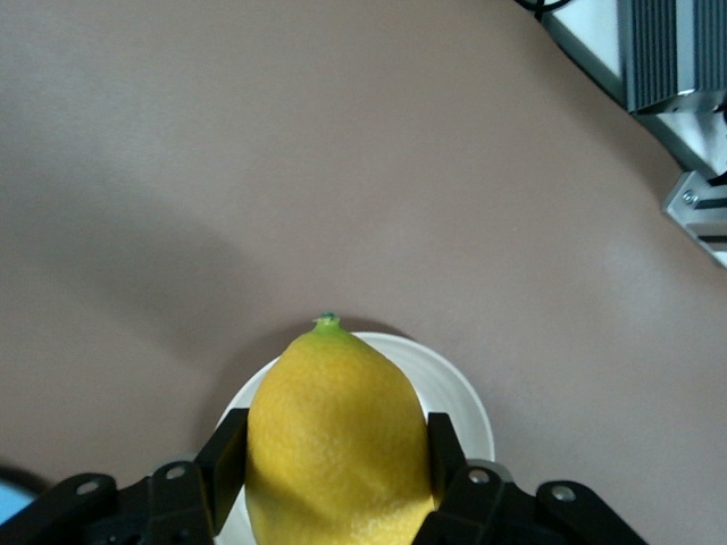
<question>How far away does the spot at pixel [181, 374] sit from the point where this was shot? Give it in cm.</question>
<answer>29.2 centimeters.</answer>
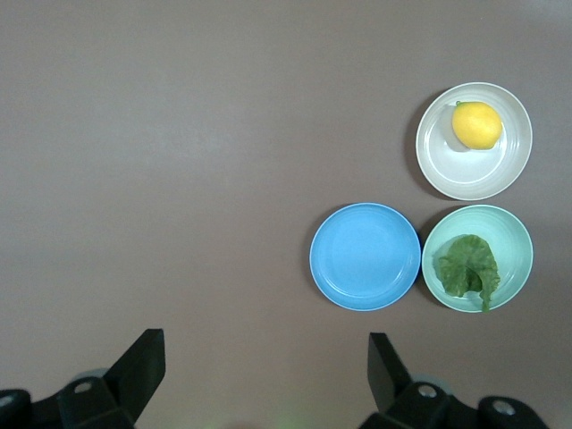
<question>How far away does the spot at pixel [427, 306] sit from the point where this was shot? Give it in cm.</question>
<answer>65.0 centimeters.</answer>
